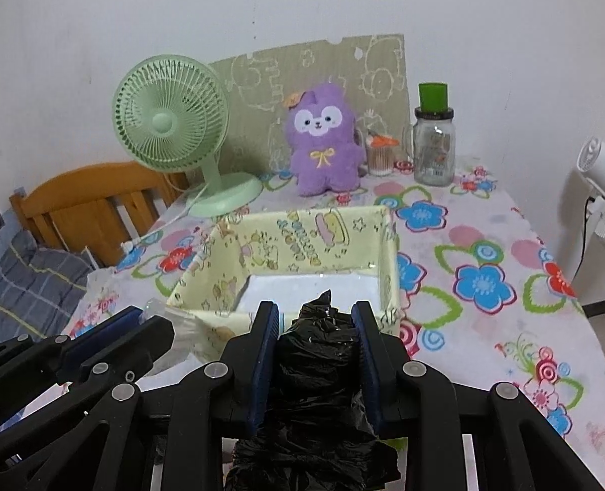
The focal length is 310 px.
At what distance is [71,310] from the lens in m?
0.743

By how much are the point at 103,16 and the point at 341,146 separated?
703mm

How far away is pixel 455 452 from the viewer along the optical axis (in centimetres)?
4.7

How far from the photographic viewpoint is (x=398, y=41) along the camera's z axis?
1.623ft

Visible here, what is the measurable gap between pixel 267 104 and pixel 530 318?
617 mm

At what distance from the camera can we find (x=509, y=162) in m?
0.593

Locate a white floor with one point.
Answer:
(316, 287)

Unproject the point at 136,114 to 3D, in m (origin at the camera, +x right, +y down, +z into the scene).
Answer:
(-0.281, -0.216, 0.431)

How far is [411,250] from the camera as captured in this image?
1.314 ft

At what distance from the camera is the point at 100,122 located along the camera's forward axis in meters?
0.677

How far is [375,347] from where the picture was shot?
89mm

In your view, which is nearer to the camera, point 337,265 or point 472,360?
point 472,360

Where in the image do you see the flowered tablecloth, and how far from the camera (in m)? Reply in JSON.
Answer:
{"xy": [481, 281], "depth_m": 0.327}

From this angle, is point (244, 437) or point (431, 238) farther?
point (431, 238)

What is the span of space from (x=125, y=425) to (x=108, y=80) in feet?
2.818

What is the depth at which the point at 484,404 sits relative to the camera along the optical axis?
0.212 feet

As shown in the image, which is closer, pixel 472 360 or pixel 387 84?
pixel 472 360

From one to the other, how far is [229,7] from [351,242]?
553 mm

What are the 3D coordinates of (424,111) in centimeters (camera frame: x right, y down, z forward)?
(20.6, -22.8, 46.3)

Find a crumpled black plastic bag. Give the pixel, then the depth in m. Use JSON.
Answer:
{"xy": [310, 415], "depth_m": 0.091}
